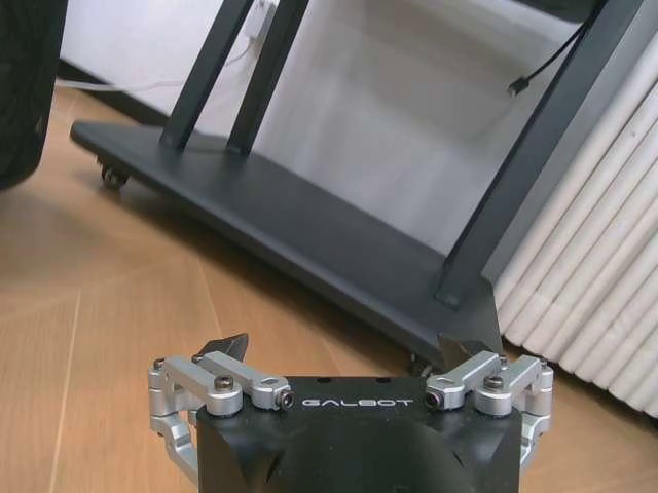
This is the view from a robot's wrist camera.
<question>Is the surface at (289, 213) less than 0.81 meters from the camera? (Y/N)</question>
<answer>Y</answer>
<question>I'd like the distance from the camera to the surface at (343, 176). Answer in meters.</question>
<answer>0.938 meters or so.</answer>
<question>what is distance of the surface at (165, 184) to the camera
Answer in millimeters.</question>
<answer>Estimated at 553 millimeters.</answer>
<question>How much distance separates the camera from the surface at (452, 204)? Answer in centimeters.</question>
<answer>87.6 centimeters.</answer>
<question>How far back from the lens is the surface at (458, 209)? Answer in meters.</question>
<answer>The camera is 0.874 meters from the surface at (458, 209).</answer>
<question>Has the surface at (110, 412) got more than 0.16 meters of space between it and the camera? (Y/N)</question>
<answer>Y</answer>
